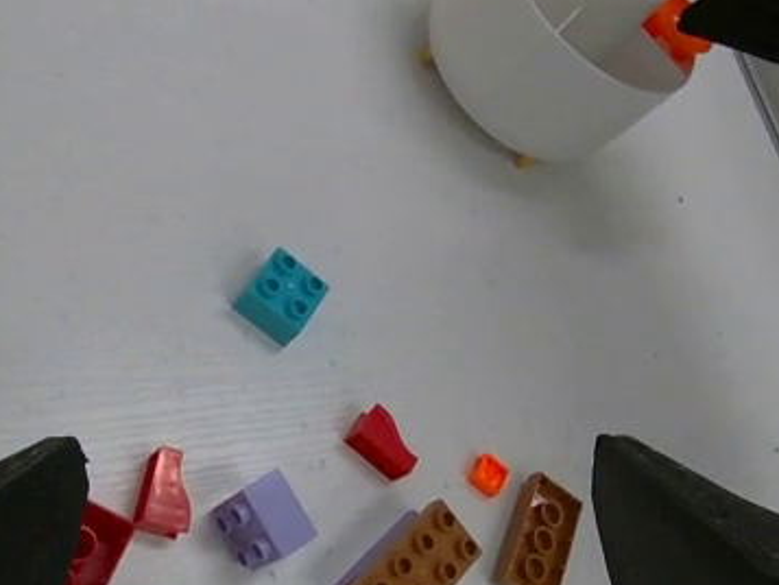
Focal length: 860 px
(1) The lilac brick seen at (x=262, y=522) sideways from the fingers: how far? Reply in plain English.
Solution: For the fingers to line up with the lilac brick seen at (x=262, y=522), the hand should shift 3.4 cm left.
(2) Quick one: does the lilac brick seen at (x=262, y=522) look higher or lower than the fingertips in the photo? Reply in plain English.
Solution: In the photo, the lilac brick seen at (x=262, y=522) appears lower than the fingertips.
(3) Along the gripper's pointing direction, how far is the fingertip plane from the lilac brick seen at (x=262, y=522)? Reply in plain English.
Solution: To be level with the lilac brick seen at (x=262, y=522), the gripper must still advance 8.0 cm.
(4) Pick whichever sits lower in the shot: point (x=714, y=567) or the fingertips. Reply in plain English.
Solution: In the shot, point (x=714, y=567) appears lower than the fingertips.
